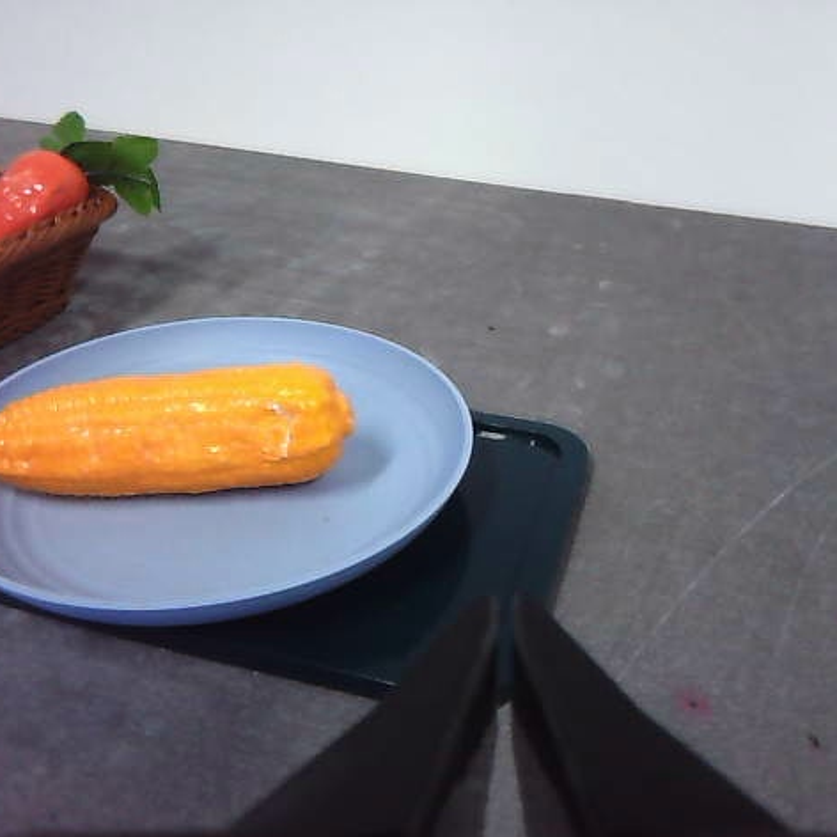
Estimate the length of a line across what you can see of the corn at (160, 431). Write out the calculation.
Physical size ~ 4.4 cm
Edge pixels: (156, 375), (165, 491)
Size in the image = sqrt((165 - 156)**2 + (491 - 375)**2) = 116 px
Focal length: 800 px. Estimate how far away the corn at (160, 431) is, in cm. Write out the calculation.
Depth = focal length * physical size / size in the image = 800 * 4.4 / 116 = 30.3 cm
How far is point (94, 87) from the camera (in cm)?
77.6
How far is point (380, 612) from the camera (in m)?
0.275
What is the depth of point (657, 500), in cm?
34.5
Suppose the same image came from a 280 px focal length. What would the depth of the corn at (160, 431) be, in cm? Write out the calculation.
Depth = focal length * physical size / size in the image = 280 * 4.4 / 116 = 10.6 cm
